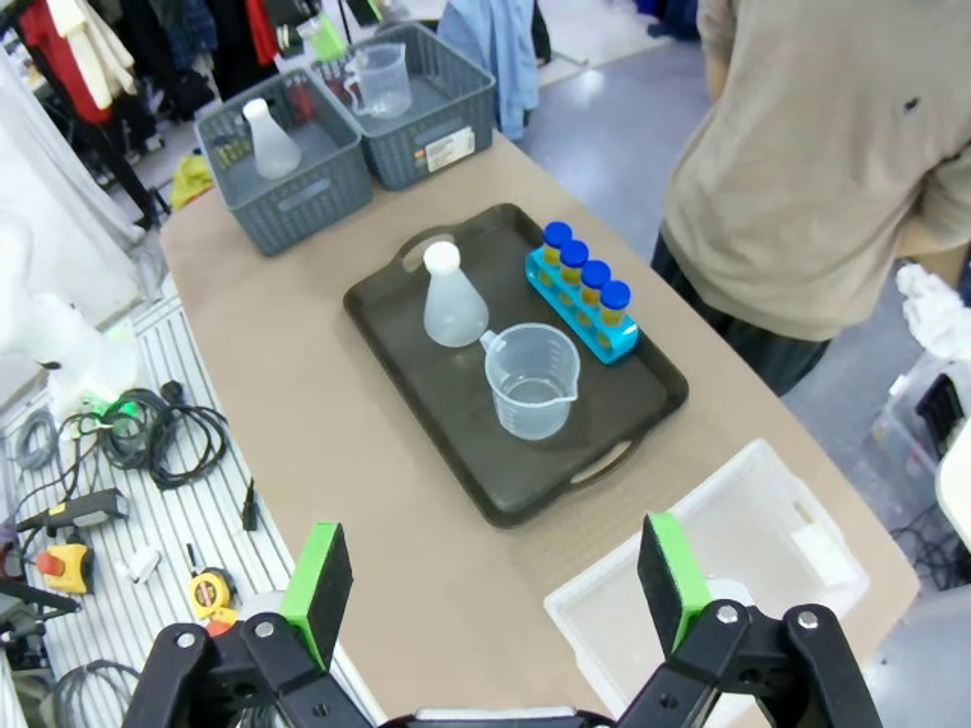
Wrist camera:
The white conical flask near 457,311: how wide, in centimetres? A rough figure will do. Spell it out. Six centimetres
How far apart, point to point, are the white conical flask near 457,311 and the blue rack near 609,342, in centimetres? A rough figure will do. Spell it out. Eighteen centimetres
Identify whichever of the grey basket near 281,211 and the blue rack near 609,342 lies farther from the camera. The grey basket
